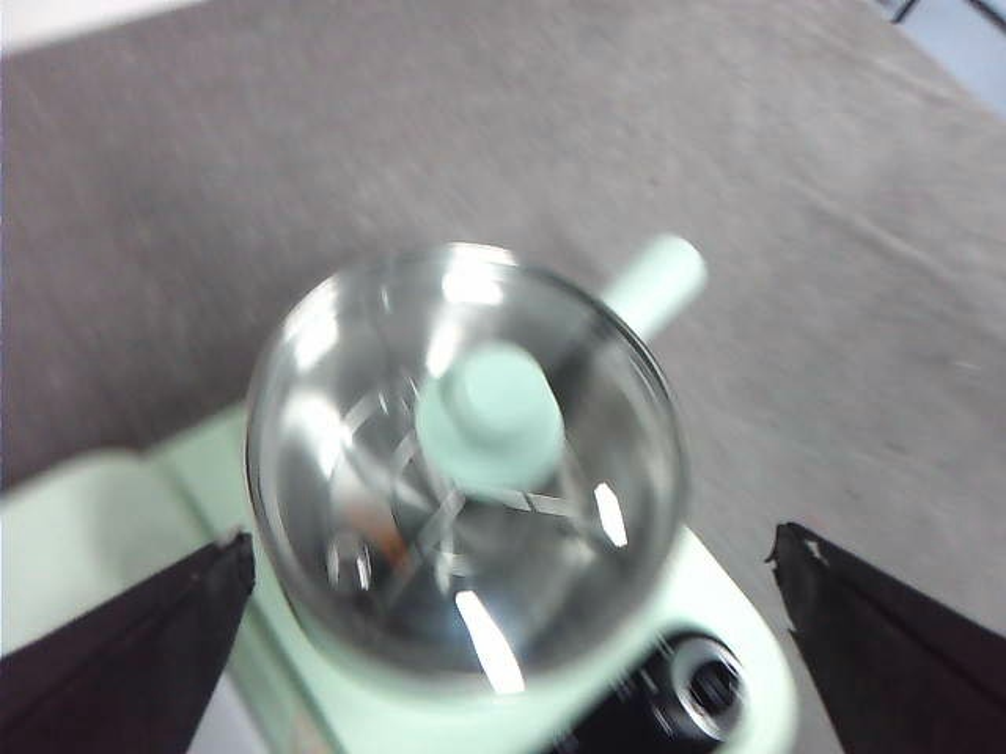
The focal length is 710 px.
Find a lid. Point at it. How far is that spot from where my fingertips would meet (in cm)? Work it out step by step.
Where the fingertips would meet: pixel (520, 549), depth: about 12.3 cm
Lid: pixel (466, 464), depth: about 22.5 cm
Ahead = object depth - fingertip depth = 22.5 - 12.3 = 10.2 cm
Right of the fingertips: about -1.6 cm
Down from the fingertips: about -0.2 cm
Straight-line distance = sqrt(ahead^2 + right^2 + down^2) = sqrt(10.2^2 + (-1.6)^2 + (-0.2)^2) = 10.3 cm
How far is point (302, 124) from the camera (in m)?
0.483
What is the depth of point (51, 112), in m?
0.445
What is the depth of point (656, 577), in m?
0.246
